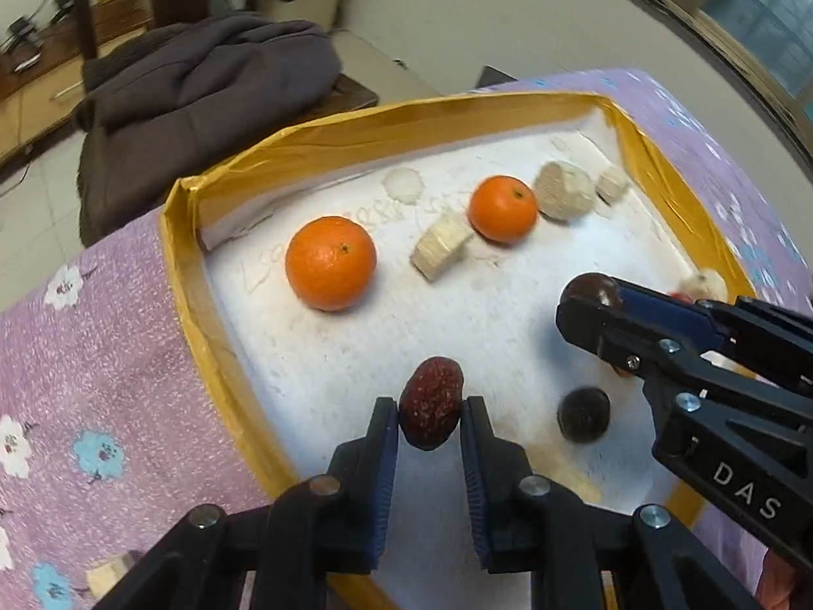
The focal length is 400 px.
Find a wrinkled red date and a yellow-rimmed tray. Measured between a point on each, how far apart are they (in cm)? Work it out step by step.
Wrinkled red date: at (432, 402), depth ≈ 11.9 cm
Yellow-rimmed tray: at (190, 261), depth ≈ 12.0 cm
Gap across the image ≈ 9.4 cm
Depth gap = 12.0 - 11.9 = 0.1 cm
Straight-line distance = √(gap across the image² + depth gap²) = √(9.4² + 0.1²) = 9.4 cm
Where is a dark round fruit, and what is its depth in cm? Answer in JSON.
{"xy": [589, 290], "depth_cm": 14.3}
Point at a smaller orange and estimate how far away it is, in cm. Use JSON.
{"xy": [503, 209], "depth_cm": 18.2}
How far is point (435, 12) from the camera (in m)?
1.301
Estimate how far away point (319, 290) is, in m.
0.137
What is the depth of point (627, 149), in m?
0.272
